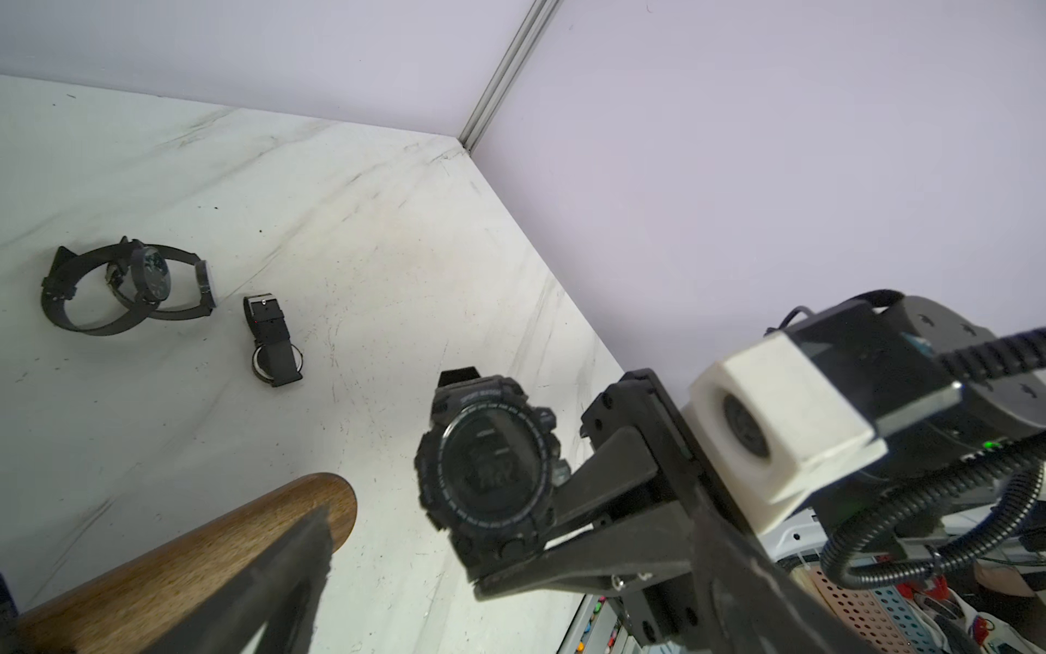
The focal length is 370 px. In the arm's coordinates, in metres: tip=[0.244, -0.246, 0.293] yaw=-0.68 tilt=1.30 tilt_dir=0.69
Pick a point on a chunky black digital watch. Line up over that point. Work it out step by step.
Chunky black digital watch: pixel (490, 458)
Going straight down, the gripper lands at: (285, 638)
Gap right in the picture ≈ 0.005 m
Gap up in the picture ≈ 0.027 m
Picture right, in the arm's axes = (cos(yaw), sin(yaw)) = (cos(-0.68), sin(-0.68)) = (0.778, -0.629)
Picture up, in the arm's axes = (-sin(yaw), cos(yaw)) = (0.629, 0.778)
Move = gap right · picture right + gap up · picture up = 0.005 · (0.778, -0.629) + 0.027 · (0.629, 0.778) = (0.021, 0.018) m
Goal = tip + move = (0.244, -0.246) + (0.021, 0.018) = (0.265, -0.228) m
Length of the move = √(0.021² + 0.018²) = 0.028 m
Already lined up (within 0.02 m)? 0.028 ≥ 0.02, so no
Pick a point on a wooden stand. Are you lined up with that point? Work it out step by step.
Wooden stand: pixel (216, 554)
Going straight down, the gripper lands at: (285, 638)
Gap right in the picture ≈ -0.062 m
Gap up in the picture ≈ 0.024 m
Picture right, in the arm's axes = (cos(yaw), sin(yaw)) = (cos(-0.68), sin(-0.68)) = (0.778, -0.629)
Picture up, in the arm's axes = (-sin(yaw), cos(yaw)) = (0.629, 0.778)
Move = gap right · picture right + gap up · picture up = -0.062 · (0.778, -0.629) + 0.024 · (0.629, 0.778) = (-0.033, 0.058) m
Goal = tip + move = (0.244, -0.246) + (-0.033, 0.058) = (0.211, -0.188) m
Length of the move = √((-0.033)² + 0.058²) = 0.067 m
Lined up (within 0.02 m)? 0.067 ≥ 0.02, so no
